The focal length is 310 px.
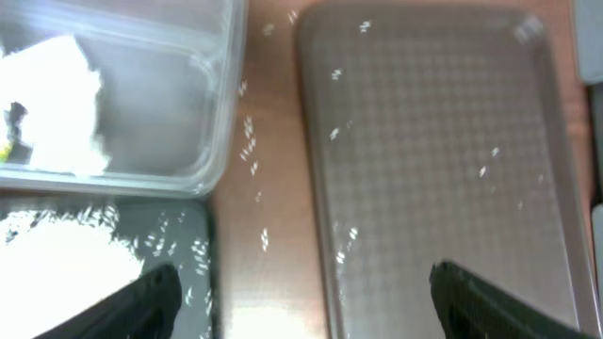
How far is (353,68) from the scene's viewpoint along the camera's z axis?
29.9 centimetres

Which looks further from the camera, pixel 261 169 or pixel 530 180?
pixel 530 180

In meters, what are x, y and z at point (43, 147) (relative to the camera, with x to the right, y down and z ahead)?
(-0.187, -0.016, 0.217)

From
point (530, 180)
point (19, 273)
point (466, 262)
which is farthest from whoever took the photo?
point (530, 180)

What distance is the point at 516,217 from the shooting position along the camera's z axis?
0.329 meters

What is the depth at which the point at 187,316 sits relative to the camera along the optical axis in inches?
9.59

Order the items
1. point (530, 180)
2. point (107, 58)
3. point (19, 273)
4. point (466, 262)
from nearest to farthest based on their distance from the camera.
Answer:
point (19, 273), point (107, 58), point (466, 262), point (530, 180)

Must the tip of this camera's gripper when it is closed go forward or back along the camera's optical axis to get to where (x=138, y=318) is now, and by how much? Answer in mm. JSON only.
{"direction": "back", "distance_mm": 18}

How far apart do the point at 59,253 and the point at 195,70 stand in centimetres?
17.9

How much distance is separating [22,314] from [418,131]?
361 mm

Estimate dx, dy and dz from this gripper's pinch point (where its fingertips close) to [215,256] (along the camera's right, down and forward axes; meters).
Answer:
(-0.073, 0.039, 0.161)

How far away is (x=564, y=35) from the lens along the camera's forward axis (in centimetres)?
37.2

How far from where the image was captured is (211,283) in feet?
0.826

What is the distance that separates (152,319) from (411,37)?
33.4 cm

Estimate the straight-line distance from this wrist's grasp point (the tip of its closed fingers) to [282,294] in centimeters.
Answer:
18.8

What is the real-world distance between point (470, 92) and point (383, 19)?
12.3 centimetres

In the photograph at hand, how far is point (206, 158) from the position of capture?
0.262 metres

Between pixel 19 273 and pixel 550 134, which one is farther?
pixel 550 134

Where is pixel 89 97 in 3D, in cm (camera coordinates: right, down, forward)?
(-15.4, -5.2, 21.9)

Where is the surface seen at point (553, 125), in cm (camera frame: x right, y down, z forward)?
(28.9, -5.1, 35.0)

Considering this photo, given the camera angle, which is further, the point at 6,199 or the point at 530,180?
the point at 530,180

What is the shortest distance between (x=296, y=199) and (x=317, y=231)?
0.114ft

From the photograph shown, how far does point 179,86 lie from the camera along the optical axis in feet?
0.863

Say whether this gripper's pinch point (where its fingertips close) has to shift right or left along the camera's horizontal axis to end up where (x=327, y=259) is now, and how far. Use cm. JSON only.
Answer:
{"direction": "right", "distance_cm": 2.2}

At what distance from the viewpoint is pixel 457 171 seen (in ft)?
1.039

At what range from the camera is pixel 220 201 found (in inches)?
10.31
